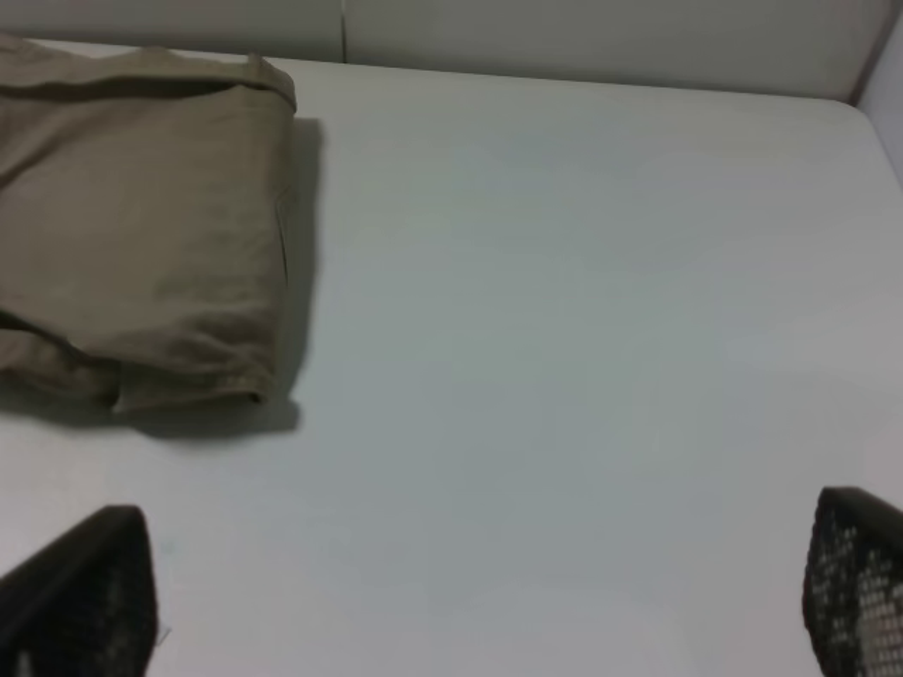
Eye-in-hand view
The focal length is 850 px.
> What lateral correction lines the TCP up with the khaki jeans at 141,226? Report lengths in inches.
Something like 6.9 inches left.
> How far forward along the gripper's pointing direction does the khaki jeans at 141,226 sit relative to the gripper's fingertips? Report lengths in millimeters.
372 millimeters forward.
